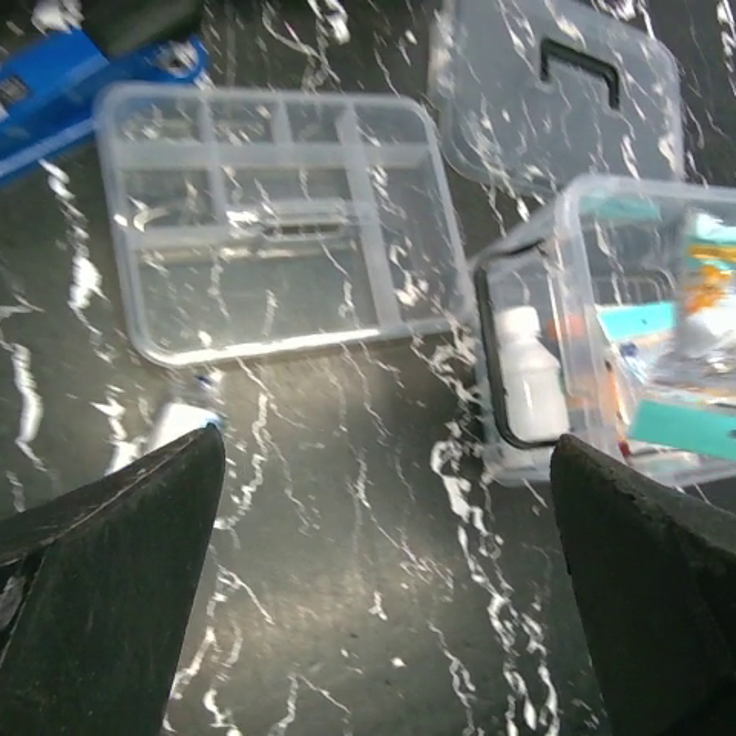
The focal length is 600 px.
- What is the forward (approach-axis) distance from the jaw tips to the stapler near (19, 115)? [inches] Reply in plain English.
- The approach-axis offset between the TCP and the stapler near (19, 115) is 7.6 inches.
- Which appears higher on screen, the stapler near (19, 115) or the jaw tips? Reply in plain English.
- In the picture, the stapler near (19, 115) appears higher than the jaw tips.
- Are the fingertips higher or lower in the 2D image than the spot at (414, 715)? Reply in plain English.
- In the 2D image, the fingertips appear higher than the spot at (414, 715).
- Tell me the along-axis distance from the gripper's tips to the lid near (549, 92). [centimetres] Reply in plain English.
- The axial distance from the jaws to the lid near (549, 92) is 40.0 centimetres.
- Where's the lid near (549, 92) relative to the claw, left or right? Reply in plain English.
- With the gripper as reference, the lid near (549, 92) sits to the right.
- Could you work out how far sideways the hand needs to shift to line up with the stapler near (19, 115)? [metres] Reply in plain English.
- Lining my fingers up with the stapler near (19, 115) takes a sideways move of 0.177 metres to the left.
